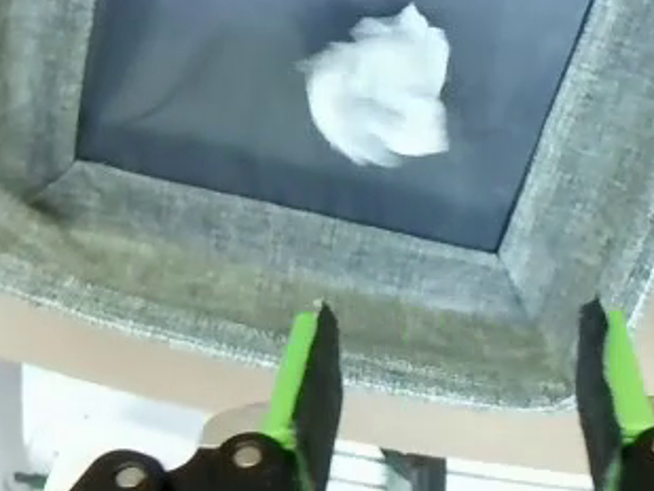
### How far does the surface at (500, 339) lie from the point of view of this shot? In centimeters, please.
Approx. 34.7 cm.

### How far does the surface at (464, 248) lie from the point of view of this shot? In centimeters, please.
Approx. 35.8 cm.

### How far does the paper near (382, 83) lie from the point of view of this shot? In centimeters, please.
Approx. 29.5 cm.

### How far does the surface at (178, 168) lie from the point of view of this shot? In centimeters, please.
Approx. 35.0 cm.

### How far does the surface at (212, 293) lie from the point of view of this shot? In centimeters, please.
Approx. 34.0 cm.

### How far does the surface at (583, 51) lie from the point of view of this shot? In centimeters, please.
Approx. 30.9 cm.

